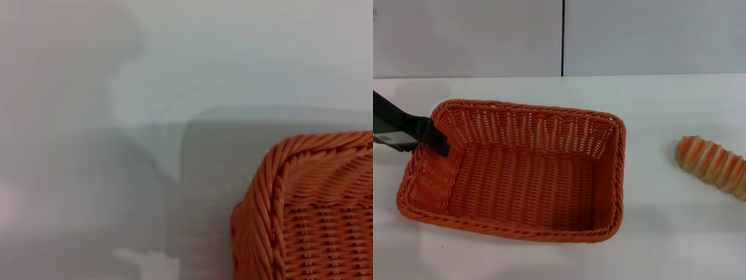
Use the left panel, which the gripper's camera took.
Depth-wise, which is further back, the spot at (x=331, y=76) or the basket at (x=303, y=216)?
The more distant is the spot at (x=331, y=76).
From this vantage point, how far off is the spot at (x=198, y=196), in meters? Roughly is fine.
The spot at (x=198, y=196) sits about 0.27 m away.
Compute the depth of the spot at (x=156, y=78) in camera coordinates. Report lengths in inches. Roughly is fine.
It's 11 in away.
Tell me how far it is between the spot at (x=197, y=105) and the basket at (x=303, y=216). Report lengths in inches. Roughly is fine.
Around 5 in.
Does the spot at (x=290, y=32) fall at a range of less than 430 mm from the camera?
yes
